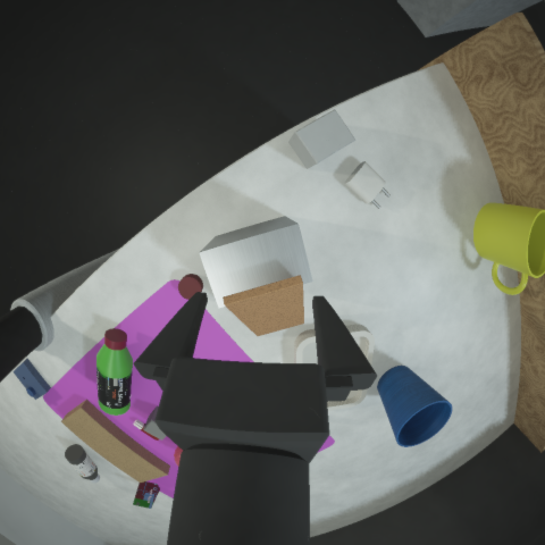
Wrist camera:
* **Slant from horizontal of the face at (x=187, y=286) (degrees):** 0
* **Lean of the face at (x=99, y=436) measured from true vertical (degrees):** 90
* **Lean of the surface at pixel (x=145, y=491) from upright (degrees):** 0
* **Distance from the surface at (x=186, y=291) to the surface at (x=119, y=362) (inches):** 5.2
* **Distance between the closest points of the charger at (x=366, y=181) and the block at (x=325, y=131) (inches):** 1.1
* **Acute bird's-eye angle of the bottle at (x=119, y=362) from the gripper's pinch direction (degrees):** 72
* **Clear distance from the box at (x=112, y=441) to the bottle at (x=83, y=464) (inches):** 2.2
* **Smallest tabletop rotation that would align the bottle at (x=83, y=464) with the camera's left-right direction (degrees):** 86
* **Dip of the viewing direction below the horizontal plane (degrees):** 74
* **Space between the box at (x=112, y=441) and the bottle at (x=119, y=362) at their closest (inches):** 2.6
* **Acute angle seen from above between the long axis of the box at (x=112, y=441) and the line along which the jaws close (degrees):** 53
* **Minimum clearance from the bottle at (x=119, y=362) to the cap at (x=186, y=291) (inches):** 3.7
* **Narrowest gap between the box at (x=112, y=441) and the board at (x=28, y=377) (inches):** 2.2
